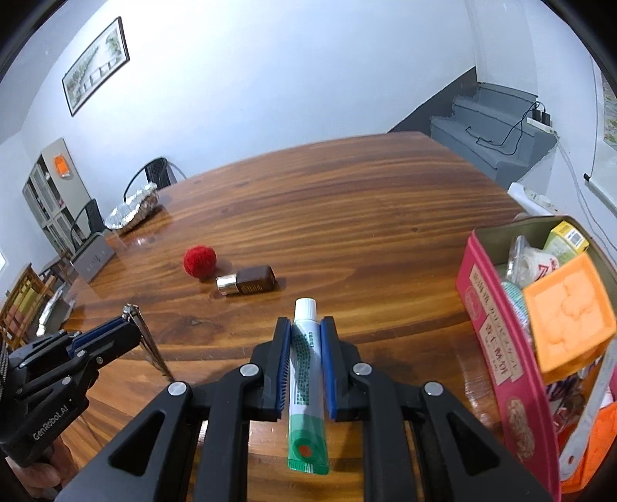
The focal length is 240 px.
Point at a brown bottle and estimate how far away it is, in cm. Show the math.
Pixel: (251, 279)
Edges: (244, 268), (247, 294)
Apparent size = √((247 − 244)² + (294 − 268)²) = 26 px
Physical size ≈ 2.6 cm
Depth = focal length × physical size ÷ apparent size = 240 × 2.6 ÷ 26 = 24.0 cm
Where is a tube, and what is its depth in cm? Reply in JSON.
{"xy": [307, 455], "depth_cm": 8.7}
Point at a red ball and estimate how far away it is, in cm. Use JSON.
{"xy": [200, 258], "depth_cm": 25.7}
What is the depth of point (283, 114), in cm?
150.1
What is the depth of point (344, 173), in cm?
40.9
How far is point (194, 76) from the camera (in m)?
1.260
